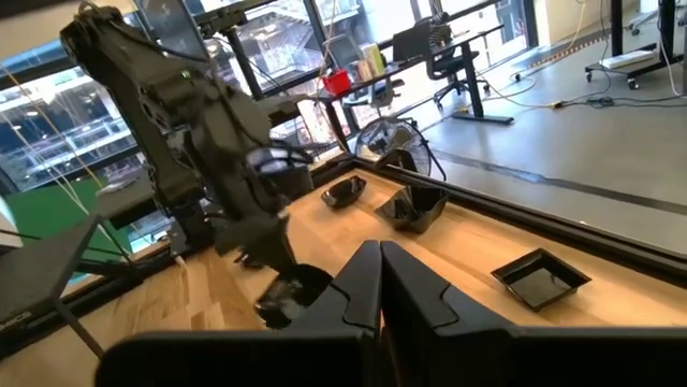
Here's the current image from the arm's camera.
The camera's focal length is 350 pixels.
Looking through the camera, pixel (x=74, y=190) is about 115.0 inches away.
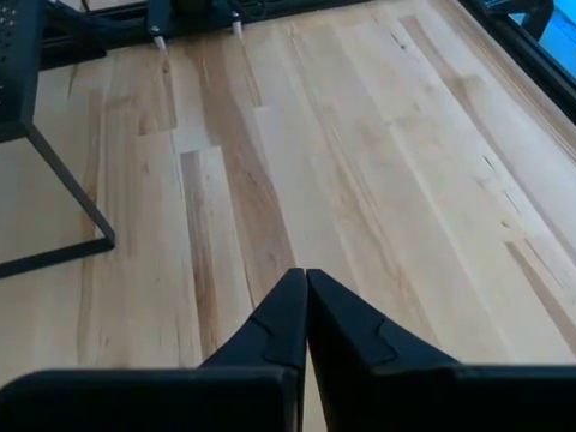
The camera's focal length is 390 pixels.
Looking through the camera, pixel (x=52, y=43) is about 19.8 inches away.
